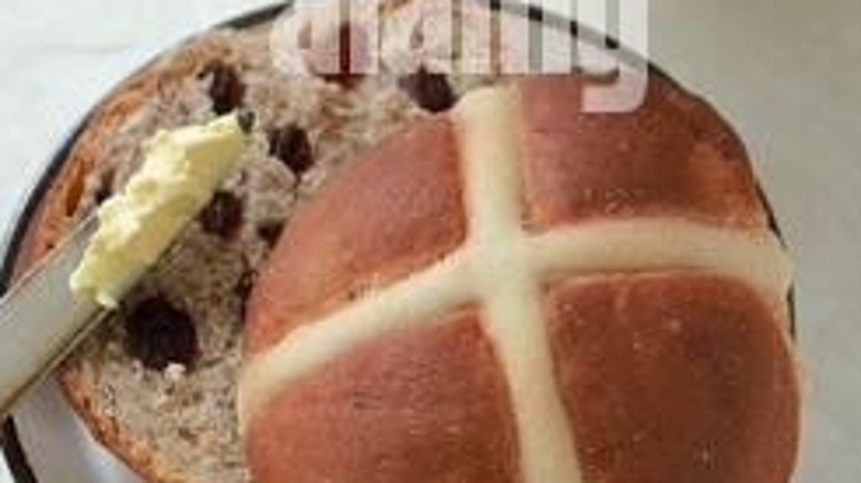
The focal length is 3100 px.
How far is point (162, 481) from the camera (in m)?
0.451
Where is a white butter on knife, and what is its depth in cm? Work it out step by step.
Position in the image: (155, 204)
Opposite edges: (82, 299), (232, 113)
Span in pixels = sqrt((232 - 82)**2 + (299 - 113)**2) = 239 px
Physical span ~ 3.6 cm
Distance from the camera = focal length * physical span / span in pixels = 3100 * 3.6 / 239 = 46.7 cm
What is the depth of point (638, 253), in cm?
42.9
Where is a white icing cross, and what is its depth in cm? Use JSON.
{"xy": [523, 320], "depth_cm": 42.3}
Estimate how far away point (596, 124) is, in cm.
44.3
